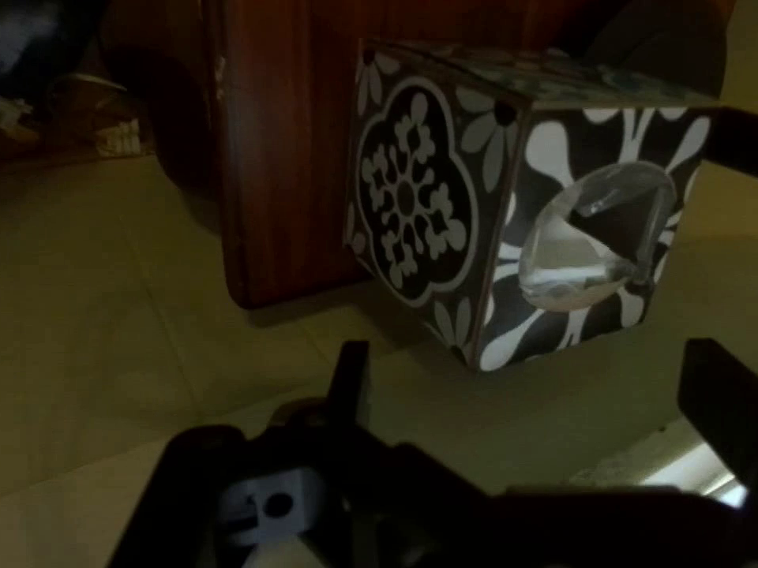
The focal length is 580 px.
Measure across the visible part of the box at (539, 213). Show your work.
Actual span ~ 16.3 cm
Edges: (348, 198), (677, 225)
Span in pixels = sqrt((677 - 348)**2 + (225 - 198)**2) = 330 px
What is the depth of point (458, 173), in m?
0.226
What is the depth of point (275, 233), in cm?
30.7
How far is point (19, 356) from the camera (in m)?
0.373
